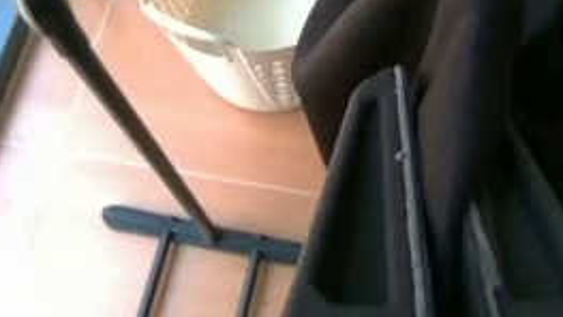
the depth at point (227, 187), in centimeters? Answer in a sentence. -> Point (227, 187) has a depth from the camera of 132.8 centimeters.
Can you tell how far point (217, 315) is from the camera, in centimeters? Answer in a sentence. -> Relative to the camera, point (217, 315) sits at a depth of 127.2 centimeters.
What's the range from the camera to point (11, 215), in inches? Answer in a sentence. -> Measured from the camera, point (11, 215) is 54.0 inches away.
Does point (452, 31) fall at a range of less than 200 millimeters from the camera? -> yes
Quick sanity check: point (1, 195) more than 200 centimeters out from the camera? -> no
